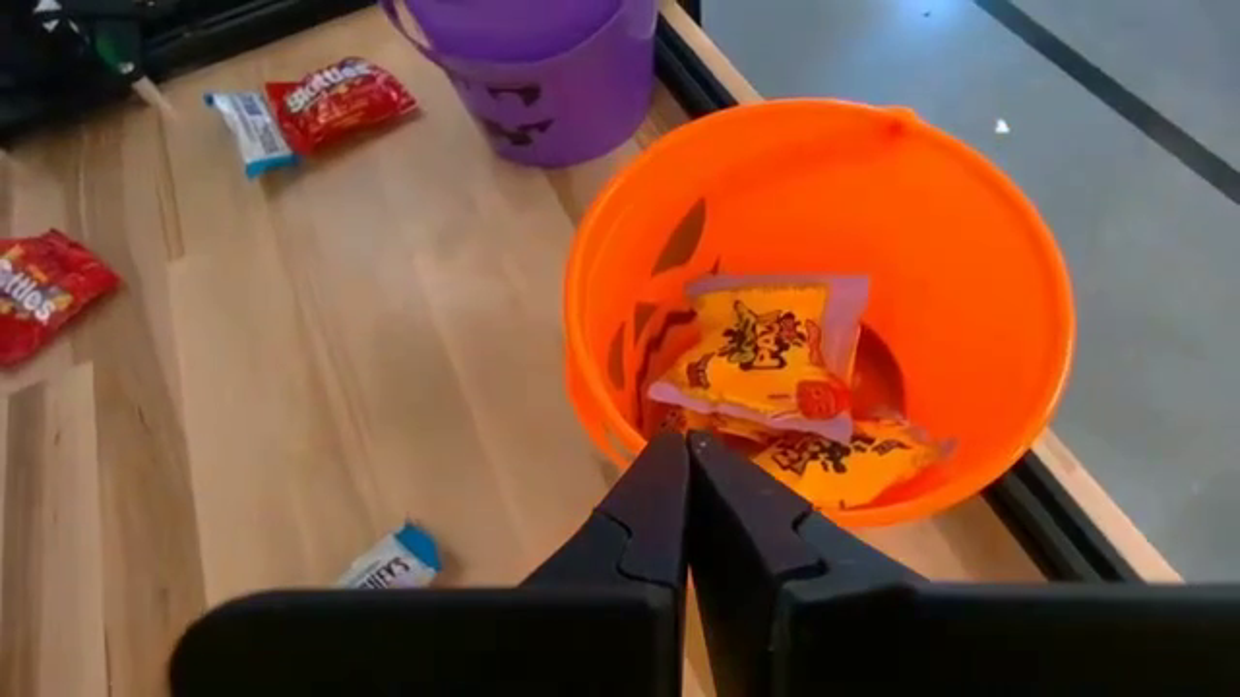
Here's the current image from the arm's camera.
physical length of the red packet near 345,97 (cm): 7.6
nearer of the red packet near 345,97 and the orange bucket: orange bucket
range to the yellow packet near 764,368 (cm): 23.8
